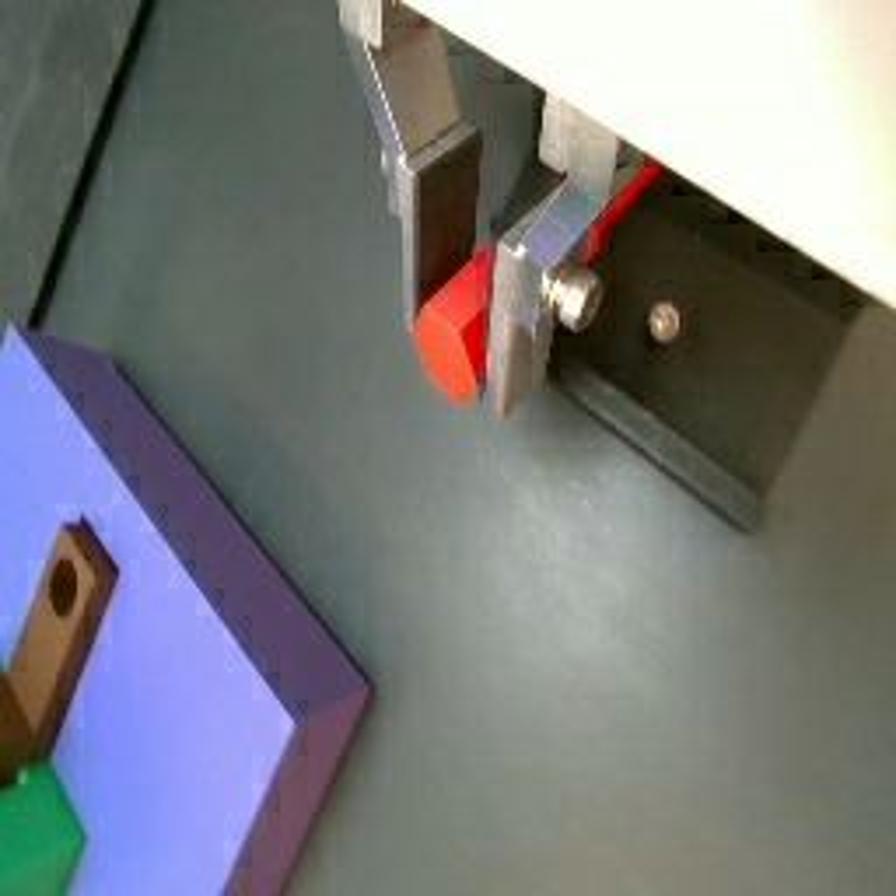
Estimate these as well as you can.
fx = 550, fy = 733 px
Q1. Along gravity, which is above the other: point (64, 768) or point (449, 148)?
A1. Point (449, 148) is higher.

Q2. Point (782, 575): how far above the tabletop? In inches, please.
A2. It's 0.0 in up.

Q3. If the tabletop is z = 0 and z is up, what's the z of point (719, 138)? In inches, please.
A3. Its height is 5.4 in.

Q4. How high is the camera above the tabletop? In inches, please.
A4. The camera is at 8.1 in.

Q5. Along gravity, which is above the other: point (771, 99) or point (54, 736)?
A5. It's point (771, 99).

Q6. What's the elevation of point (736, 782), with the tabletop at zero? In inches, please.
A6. It's 0.0 in up.

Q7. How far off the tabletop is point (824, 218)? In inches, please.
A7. It's 5.4 in up.

